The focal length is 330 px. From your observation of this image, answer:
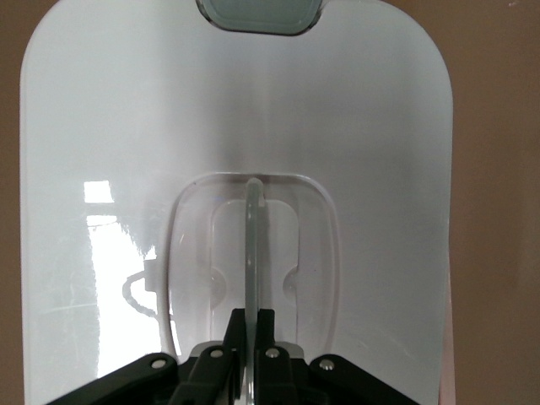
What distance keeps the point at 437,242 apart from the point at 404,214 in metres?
0.03

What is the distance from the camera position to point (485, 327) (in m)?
0.37

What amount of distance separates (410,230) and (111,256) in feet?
0.67

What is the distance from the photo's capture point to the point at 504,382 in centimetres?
37.9

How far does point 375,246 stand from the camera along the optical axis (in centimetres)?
23.2

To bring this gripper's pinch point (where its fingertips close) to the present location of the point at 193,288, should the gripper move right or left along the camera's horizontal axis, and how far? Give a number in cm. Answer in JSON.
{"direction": "left", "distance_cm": 4.1}

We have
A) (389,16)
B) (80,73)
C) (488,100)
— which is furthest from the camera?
(488,100)

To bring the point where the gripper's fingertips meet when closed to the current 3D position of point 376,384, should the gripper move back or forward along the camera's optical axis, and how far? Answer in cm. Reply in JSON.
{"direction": "back", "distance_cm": 6.4}

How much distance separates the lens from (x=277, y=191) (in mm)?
223

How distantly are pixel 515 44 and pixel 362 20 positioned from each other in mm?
254

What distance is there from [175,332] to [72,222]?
0.313 feet

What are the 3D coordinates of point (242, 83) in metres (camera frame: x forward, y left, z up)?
(0.213, 0.020, 0.081)

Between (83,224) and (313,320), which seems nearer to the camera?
(83,224)

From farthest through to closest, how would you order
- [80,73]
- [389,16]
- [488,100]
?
[488,100] > [389,16] > [80,73]

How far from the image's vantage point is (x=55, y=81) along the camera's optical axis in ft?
0.63

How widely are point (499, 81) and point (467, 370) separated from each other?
1.065 ft

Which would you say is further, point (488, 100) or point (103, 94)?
point (488, 100)

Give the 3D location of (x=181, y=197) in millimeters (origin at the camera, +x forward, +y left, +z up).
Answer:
(213, 59, 6)

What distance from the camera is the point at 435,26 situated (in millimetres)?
341

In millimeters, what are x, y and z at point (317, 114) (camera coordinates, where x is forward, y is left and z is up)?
(221, -30, 62)

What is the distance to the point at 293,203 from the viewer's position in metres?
0.22

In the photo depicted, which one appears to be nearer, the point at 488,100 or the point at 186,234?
the point at 186,234

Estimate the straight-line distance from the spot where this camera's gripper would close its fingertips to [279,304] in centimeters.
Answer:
6.1

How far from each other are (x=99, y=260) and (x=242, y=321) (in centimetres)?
11.3

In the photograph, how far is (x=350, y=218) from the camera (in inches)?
8.99

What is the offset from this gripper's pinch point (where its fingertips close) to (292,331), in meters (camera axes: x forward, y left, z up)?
(0.060, -0.024, -0.024)

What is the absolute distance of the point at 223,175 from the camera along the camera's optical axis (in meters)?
0.22
